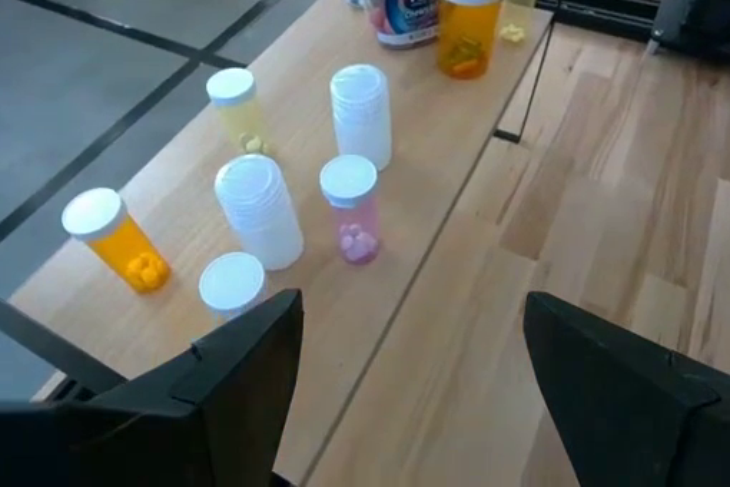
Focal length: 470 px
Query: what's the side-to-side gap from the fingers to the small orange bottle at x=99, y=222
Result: left: 0.139 meters
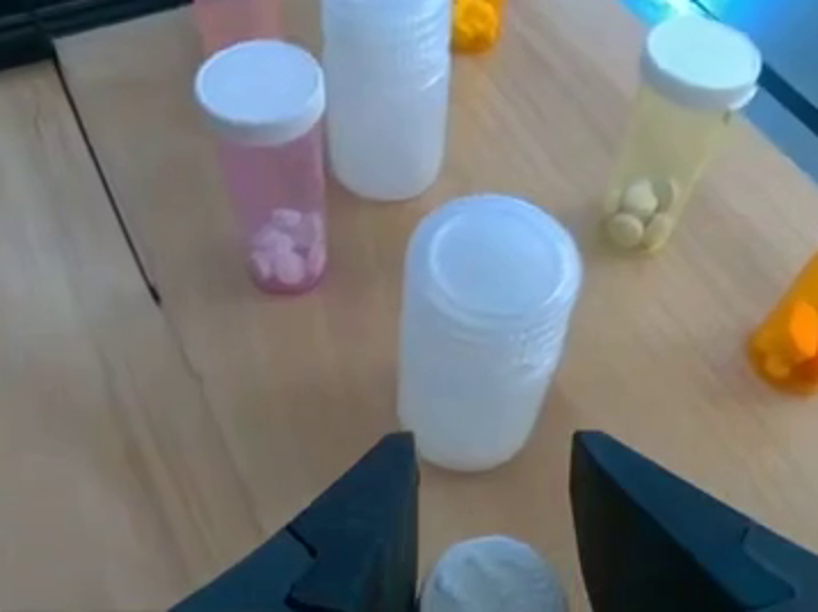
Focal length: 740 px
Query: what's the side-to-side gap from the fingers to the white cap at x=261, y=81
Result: left: 0.047 meters
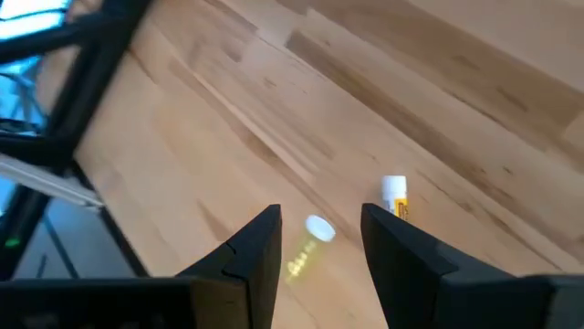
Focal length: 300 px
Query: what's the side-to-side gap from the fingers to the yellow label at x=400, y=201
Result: right: 0.069 meters
